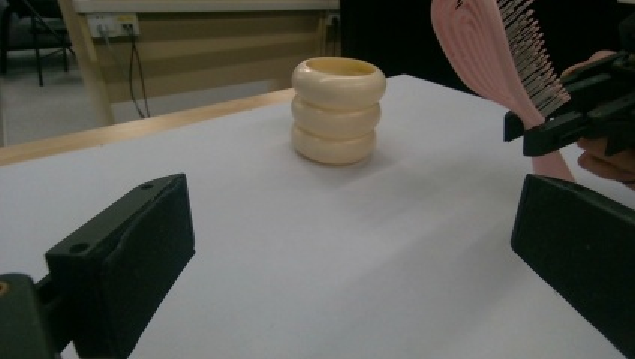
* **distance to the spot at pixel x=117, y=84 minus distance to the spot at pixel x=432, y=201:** 1.06 meters
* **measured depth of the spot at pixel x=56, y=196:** 0.29 meters
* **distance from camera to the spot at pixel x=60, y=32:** 2.58 meters
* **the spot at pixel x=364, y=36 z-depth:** 1.54 meters
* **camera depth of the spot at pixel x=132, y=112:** 1.47 meters
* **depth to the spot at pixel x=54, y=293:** 0.06 meters
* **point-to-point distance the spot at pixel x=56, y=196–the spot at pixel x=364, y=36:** 1.51 meters
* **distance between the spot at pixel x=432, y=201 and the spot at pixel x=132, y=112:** 1.53 meters
